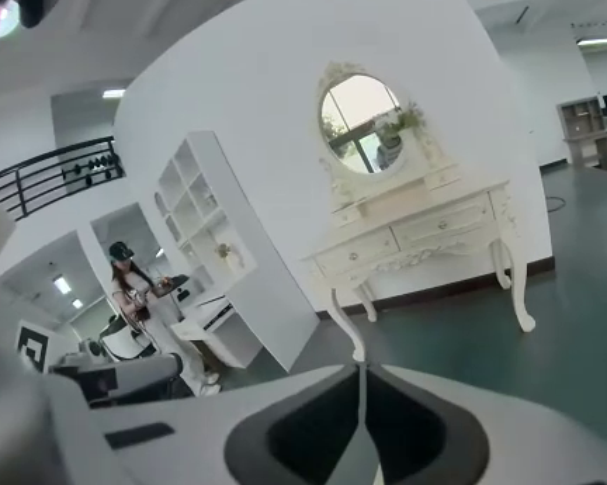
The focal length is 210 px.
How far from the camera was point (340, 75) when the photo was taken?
1026mm

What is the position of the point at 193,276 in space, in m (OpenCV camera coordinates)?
(-1.396, 0.396, 2.656)

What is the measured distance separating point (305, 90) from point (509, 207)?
1.240 metres

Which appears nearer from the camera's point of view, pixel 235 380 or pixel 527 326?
pixel 527 326

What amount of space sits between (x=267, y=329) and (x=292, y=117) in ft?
4.730

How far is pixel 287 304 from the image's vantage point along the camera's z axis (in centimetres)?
174.3

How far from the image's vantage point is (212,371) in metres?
2.075

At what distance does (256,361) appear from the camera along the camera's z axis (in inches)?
73.50

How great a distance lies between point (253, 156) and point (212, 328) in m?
1.200

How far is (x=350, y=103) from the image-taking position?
3.506ft

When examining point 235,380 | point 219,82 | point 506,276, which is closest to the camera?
point 506,276

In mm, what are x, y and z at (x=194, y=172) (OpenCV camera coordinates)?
(-906, -573, 1731)

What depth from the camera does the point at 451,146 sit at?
2.912 ft

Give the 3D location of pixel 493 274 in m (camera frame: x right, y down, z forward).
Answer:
(1.178, 0.188, 0.985)

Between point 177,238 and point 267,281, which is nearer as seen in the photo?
point 267,281

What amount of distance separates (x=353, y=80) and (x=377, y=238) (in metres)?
0.889

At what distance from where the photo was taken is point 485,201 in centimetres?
58.1

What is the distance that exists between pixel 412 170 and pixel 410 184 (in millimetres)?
74

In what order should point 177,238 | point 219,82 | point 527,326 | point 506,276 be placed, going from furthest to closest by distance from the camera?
1. point 177,238
2. point 219,82
3. point 506,276
4. point 527,326

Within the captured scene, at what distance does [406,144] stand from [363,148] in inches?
10.54

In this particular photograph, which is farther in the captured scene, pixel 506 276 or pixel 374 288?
pixel 374 288

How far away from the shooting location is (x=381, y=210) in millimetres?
1139

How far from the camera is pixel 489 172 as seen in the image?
0.823m
